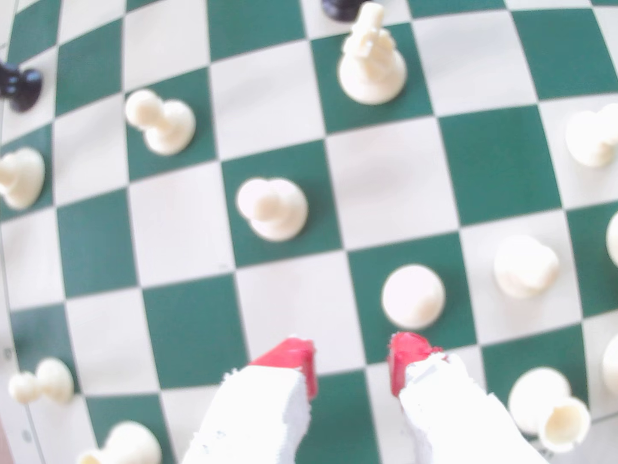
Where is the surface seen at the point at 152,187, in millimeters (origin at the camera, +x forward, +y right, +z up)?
(180, -56, 16)

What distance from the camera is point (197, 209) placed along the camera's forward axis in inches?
6.93

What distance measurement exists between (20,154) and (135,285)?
0.255ft

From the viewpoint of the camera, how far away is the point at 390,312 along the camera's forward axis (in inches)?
6.19

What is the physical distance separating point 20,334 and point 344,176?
0.483 feet

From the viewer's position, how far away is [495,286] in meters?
0.16

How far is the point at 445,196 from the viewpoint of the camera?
163 millimetres

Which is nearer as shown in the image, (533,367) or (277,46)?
(533,367)

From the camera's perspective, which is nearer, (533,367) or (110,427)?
(533,367)

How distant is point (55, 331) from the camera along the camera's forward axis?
0.18 m

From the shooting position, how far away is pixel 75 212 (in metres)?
0.18

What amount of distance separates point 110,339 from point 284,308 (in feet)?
0.22

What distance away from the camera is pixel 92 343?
17.9 cm

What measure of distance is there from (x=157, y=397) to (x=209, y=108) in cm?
10.3

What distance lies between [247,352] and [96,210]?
3.04 inches

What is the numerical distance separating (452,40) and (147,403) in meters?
0.17

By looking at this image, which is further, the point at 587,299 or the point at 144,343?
the point at 144,343

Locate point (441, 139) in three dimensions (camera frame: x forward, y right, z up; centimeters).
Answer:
(16.4, 4.2, 3.0)

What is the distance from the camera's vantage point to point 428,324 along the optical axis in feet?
0.52

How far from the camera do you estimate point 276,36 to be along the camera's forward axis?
177 mm

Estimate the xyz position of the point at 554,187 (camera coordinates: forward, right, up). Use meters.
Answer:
(0.157, 0.080, 0.015)
